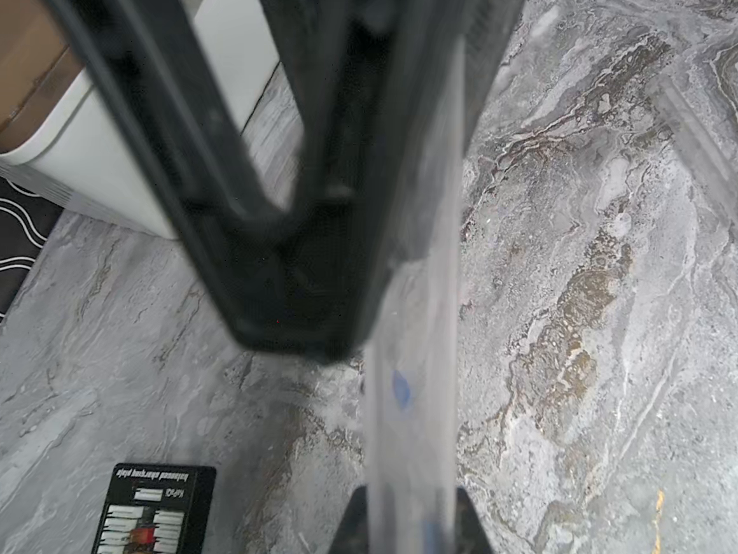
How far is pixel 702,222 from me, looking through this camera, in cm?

Approximately 22.8 centimetres.

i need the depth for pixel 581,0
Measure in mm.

Pixel 581,0 sits about 319 millimetres away.

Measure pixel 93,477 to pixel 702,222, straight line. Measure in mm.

Around 436 millimetres, point to point.

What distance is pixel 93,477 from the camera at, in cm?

Looks like 33.4 centimetres.

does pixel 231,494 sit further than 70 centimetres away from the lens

No

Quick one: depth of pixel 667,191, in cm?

It's 24.2 centimetres away.

